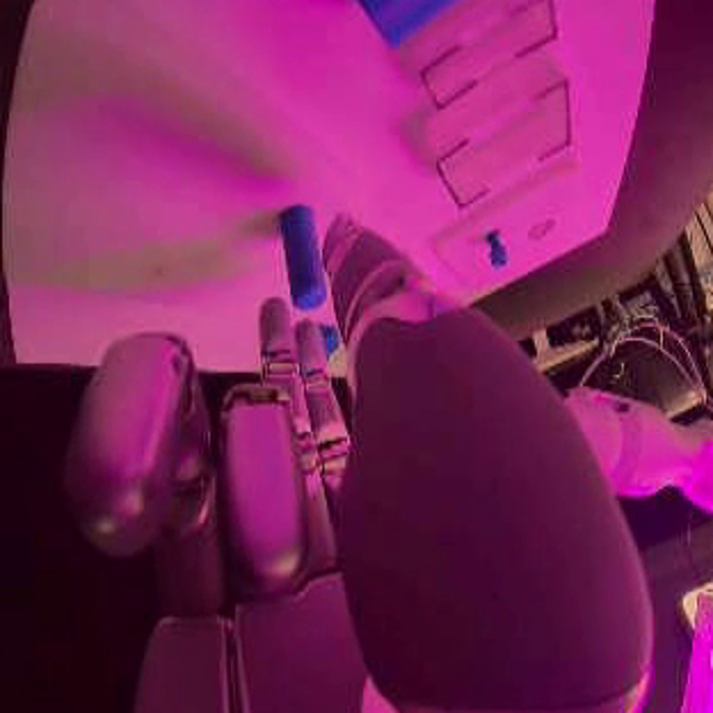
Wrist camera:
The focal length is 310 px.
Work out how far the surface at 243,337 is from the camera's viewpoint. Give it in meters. 0.250
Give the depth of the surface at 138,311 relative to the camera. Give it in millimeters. 168
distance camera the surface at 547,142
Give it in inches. 4.8
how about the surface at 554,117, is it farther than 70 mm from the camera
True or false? True
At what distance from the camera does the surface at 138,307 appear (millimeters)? 165
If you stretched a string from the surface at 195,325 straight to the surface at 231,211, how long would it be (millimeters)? 97
